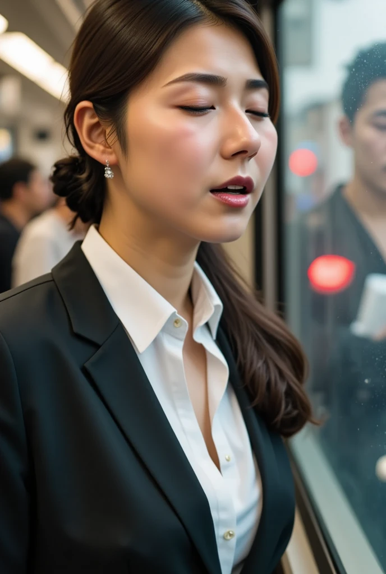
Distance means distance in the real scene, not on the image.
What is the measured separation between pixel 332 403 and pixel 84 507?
53.2 inches

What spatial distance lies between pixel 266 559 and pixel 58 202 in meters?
2.21

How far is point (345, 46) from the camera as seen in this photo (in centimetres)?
166

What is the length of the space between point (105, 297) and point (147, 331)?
0.10 m

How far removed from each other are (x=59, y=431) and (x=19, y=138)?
33.9 ft

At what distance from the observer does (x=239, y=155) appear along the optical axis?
2.95 ft

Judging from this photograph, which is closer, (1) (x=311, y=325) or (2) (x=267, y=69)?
(2) (x=267, y=69)

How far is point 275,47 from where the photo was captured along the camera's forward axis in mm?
2285

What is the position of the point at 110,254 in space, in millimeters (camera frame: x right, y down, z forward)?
(-149, -60, 1005)

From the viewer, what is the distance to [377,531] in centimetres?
130

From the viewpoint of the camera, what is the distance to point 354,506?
157cm

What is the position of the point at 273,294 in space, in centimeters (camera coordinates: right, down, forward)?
(36, 3, 250)

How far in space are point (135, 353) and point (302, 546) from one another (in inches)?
33.3

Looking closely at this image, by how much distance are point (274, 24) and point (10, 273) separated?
5.22 ft

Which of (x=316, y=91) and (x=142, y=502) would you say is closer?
(x=142, y=502)

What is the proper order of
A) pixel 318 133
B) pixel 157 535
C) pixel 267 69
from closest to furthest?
pixel 157 535 < pixel 267 69 < pixel 318 133

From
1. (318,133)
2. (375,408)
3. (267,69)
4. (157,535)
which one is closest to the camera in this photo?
(157,535)

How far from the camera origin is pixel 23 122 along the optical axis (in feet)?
28.9

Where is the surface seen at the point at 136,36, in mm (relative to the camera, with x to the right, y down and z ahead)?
(-90, -396, 875)

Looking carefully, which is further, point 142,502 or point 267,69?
point 267,69

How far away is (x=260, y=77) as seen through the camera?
95 cm

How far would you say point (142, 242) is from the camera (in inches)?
39.4

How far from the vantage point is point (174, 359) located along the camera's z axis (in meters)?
0.98
